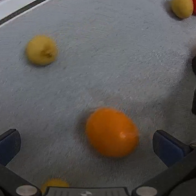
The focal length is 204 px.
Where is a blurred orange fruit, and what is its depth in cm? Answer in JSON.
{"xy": [112, 132], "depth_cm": 13.4}
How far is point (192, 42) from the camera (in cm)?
18.5
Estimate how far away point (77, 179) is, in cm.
14.2
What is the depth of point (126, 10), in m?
0.20
